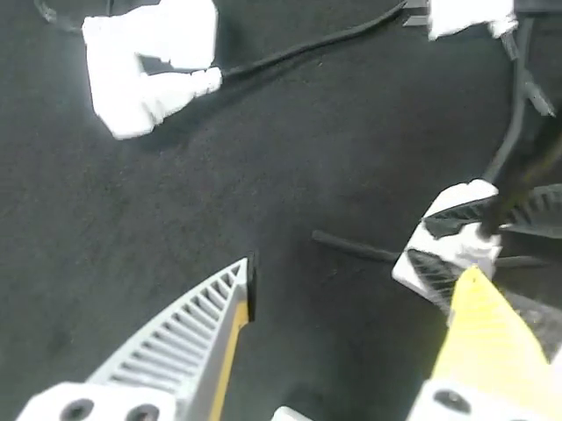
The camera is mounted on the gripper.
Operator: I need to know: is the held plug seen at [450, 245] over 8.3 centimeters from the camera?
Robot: yes
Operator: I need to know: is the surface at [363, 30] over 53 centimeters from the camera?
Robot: no
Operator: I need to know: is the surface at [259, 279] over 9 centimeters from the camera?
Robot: yes
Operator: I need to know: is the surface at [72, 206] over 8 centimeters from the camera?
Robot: yes
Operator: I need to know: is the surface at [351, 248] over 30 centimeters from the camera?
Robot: no
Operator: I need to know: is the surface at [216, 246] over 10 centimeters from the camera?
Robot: yes
